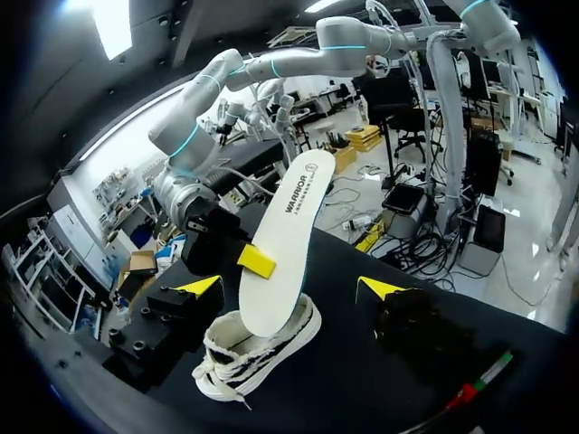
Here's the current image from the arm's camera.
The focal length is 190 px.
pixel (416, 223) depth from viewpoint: 90.7 cm
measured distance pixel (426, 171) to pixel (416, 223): 31.0 cm
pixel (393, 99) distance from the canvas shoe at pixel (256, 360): 159.8 cm
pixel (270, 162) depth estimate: 139.0 cm
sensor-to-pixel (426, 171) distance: 88.2 cm
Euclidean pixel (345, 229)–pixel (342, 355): 131.2 cm
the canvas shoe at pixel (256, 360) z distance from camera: 19.7 cm
